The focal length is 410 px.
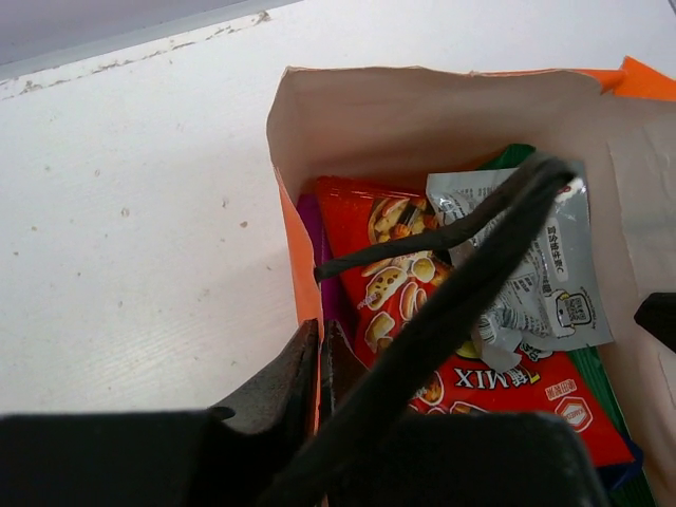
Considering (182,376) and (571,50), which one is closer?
(182,376)

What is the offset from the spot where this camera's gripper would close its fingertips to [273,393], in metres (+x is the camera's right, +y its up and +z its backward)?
(-0.006, -0.003, 0.065)

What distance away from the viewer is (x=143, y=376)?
0.35m

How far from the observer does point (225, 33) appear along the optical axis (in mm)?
410

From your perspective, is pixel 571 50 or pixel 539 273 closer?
pixel 539 273

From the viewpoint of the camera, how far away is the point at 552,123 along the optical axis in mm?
178

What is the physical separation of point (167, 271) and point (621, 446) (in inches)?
13.57

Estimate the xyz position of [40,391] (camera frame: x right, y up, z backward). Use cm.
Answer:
(-25.6, -11.3, -34.3)

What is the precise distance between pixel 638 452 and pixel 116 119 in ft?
1.49

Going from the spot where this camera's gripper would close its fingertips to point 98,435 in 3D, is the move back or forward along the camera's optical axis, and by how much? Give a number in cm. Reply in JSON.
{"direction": "back", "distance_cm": 11.6}

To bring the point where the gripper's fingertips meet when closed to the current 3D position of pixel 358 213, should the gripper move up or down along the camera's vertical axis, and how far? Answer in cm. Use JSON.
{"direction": "up", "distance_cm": 4.4}

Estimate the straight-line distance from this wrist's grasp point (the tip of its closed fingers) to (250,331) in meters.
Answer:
0.23

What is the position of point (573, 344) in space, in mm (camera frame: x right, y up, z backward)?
(98, -38, -176)

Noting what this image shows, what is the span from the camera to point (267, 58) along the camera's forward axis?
0.41 m

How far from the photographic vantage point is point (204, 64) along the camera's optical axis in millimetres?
402

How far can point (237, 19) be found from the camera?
16.27 inches

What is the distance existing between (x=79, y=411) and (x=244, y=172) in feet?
0.82

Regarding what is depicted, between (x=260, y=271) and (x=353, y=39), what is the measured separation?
10.10 inches

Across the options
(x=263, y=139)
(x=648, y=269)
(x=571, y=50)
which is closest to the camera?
(x=648, y=269)

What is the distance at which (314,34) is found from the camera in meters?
0.42

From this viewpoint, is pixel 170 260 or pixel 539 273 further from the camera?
pixel 170 260

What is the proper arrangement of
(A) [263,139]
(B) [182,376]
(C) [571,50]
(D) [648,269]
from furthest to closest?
(C) [571,50] → (A) [263,139] → (B) [182,376] → (D) [648,269]

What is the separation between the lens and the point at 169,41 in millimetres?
403

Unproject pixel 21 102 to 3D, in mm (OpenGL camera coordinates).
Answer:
(-302, 144, -380)

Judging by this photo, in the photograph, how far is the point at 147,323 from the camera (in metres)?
0.36

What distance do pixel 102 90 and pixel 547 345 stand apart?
0.43 metres

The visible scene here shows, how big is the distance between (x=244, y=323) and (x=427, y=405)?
0.24 meters
